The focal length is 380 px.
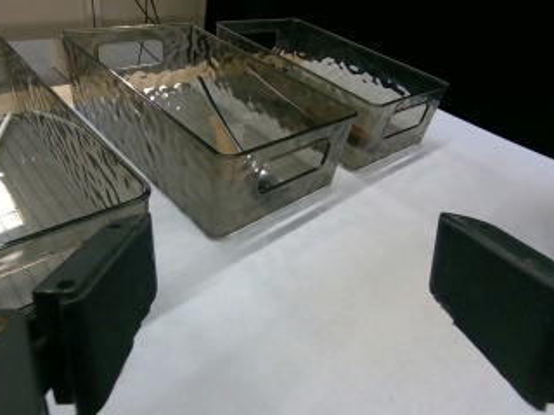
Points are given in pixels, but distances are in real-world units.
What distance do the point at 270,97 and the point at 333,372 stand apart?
0.278 metres

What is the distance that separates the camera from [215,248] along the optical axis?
11.03 inches

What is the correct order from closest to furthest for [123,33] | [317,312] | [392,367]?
[392,367] → [317,312] → [123,33]

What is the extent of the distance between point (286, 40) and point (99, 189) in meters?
0.420

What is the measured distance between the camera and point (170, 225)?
290 millimetres

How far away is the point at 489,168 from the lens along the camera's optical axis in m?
0.465

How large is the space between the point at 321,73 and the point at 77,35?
33.5 centimetres

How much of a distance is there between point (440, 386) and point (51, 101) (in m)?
0.328

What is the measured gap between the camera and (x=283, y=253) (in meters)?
0.289

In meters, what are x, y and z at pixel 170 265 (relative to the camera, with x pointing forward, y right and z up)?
(0.260, -0.074, -0.041)

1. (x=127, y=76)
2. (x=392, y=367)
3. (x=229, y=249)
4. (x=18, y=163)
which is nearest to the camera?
(x=392, y=367)

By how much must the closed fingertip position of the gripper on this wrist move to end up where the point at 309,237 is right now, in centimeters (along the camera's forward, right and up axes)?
(19.5, 2.0, -1.7)

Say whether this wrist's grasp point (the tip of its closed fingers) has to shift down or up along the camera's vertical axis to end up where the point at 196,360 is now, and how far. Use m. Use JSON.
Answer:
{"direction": "down", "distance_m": 0.079}

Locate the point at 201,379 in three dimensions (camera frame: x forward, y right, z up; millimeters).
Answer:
(203, -41, -94)

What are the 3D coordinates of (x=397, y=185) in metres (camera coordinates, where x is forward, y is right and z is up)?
(0.394, 0.125, 0.022)

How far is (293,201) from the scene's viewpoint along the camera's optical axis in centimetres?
33.8

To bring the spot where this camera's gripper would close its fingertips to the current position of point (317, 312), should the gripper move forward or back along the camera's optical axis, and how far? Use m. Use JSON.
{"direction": "forward", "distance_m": 0.139}

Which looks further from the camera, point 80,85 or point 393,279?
point 80,85

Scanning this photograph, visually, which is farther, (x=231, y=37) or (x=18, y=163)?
(x=231, y=37)

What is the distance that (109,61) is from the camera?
1.335 feet

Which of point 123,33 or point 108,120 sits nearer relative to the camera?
point 108,120

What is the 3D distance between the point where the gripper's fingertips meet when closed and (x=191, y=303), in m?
0.150

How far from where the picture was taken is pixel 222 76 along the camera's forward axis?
0.441 m

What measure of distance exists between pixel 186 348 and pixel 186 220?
0.362 feet

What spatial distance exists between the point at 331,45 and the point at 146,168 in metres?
0.351

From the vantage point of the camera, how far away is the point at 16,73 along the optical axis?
0.318 m

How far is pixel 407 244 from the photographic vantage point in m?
0.325
